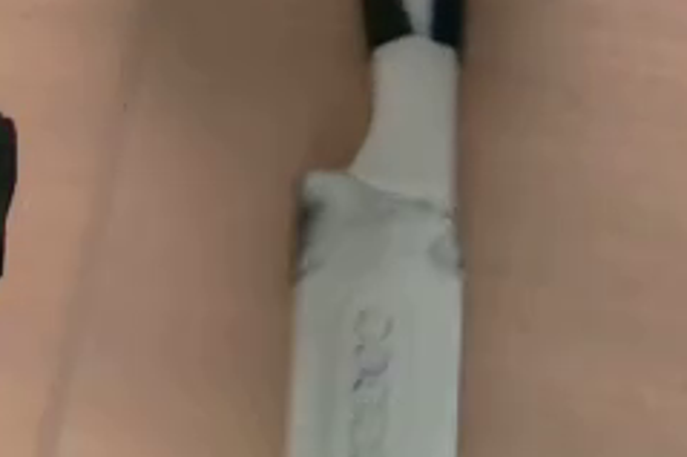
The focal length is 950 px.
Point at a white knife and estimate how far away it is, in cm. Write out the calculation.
Pixel: (380, 421)
Edges: (302, 227), (454, 233)
Span in pixels = √((454 − 302)² + (233 − 227)²) = 152 px
True span ≈ 4.0 cm
Depth = focal length × true span / span in pixels = 950 × 4.0 / 152 = 25.0 cm
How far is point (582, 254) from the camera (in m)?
0.249
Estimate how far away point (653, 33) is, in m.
0.267
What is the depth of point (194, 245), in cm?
25.4
